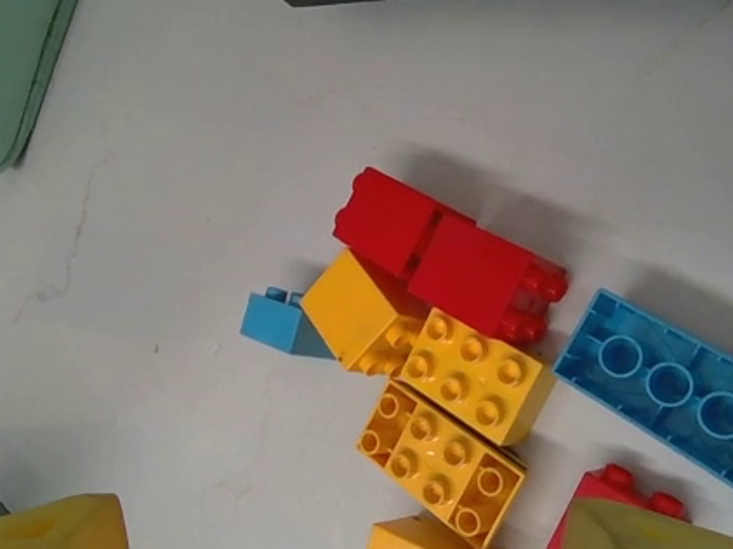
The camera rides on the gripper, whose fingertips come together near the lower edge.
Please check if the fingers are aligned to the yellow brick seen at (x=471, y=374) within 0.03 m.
Nope.
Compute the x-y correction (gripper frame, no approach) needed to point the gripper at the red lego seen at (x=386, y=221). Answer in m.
Right by 0.016 m, then down by 0.023 m.
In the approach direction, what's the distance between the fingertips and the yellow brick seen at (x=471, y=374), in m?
0.133 m.
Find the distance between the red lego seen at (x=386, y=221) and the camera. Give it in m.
0.260 m.
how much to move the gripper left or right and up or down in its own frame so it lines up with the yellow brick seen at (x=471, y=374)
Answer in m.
Right by 0.045 m, then down by 0.064 m.
